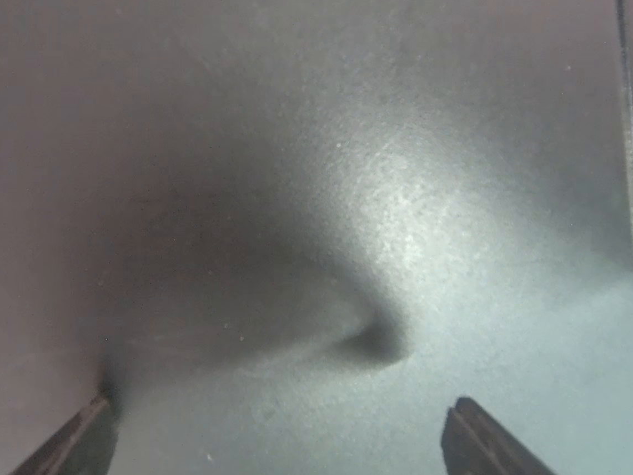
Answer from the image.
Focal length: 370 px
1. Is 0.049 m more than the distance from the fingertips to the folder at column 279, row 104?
no
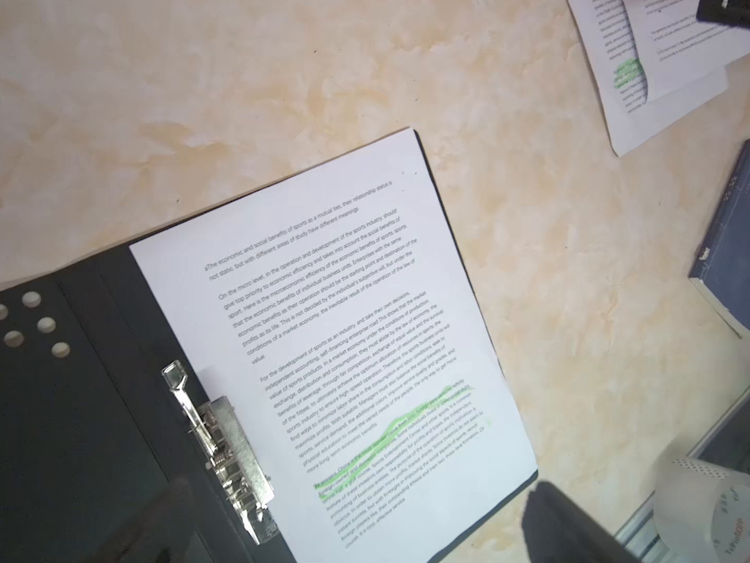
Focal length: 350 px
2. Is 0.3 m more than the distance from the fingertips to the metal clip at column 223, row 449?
yes
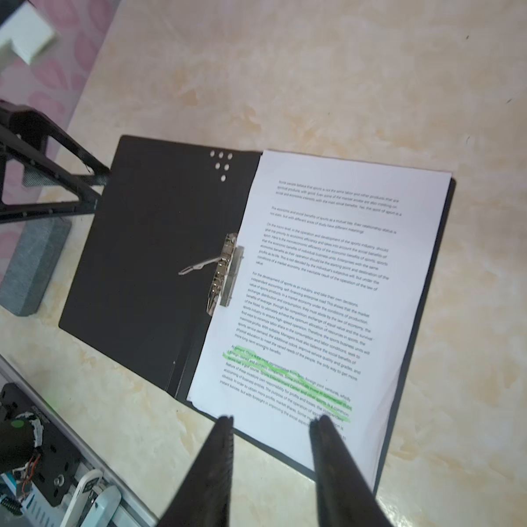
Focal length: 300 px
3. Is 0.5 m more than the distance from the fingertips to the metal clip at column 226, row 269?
yes
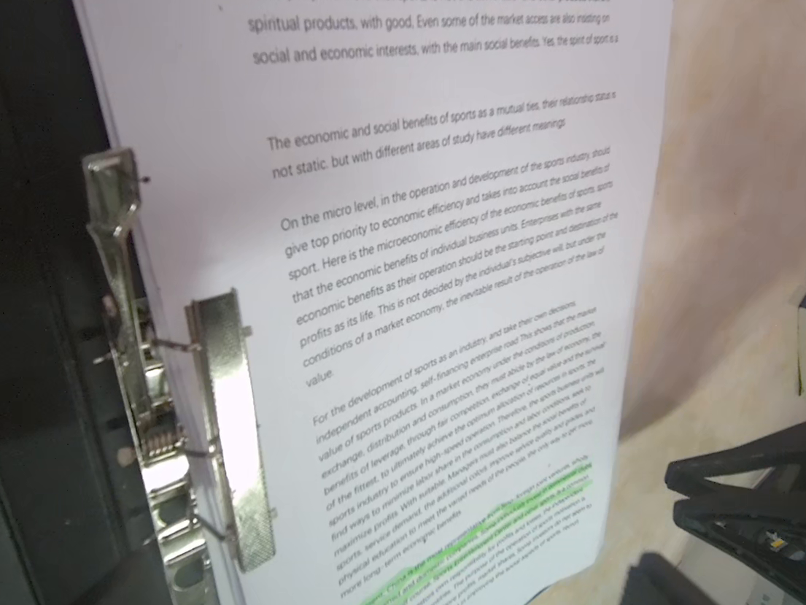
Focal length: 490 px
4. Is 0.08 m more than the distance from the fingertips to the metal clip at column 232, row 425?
yes
